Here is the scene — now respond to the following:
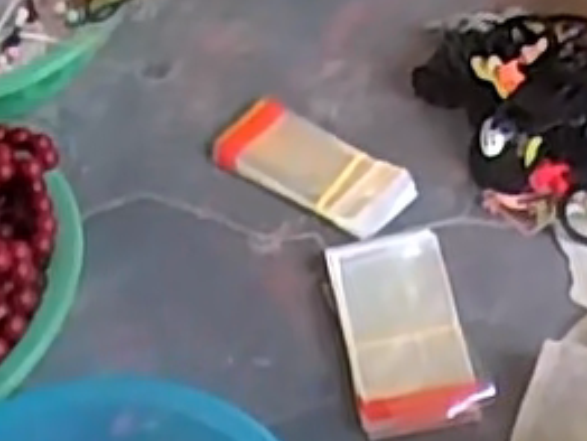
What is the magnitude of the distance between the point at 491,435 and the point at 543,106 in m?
0.204

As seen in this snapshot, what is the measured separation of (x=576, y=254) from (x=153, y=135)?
28.9 centimetres

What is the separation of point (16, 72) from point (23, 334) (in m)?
0.212

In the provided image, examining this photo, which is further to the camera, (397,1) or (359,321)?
(397,1)

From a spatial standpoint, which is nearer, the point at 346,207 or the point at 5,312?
the point at 5,312

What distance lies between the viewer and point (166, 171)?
33.17 inches

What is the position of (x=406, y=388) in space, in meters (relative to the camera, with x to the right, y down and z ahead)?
(0.062, 0.091, 0.713)

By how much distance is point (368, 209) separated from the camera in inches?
31.12

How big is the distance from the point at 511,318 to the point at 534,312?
0.014m

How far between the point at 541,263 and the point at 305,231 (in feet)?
0.471

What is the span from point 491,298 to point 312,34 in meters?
0.255

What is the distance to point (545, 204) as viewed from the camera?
2.540ft

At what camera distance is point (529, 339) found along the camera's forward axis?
735 mm

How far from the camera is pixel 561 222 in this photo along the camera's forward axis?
77.5cm

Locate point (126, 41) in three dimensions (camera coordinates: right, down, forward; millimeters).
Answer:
(-117, -127, 929)

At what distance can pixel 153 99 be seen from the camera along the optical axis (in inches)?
35.18

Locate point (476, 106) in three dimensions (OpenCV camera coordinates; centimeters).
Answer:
(11.8, -7.4, 83.9)

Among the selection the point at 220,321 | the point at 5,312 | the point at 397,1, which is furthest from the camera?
the point at 397,1

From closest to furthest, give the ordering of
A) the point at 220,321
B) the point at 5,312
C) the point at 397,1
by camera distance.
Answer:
the point at 5,312, the point at 220,321, the point at 397,1

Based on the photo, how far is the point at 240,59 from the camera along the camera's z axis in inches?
35.84

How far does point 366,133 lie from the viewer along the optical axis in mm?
851

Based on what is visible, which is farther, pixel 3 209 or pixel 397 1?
pixel 397 1

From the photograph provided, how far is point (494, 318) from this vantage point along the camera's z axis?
74.8 cm
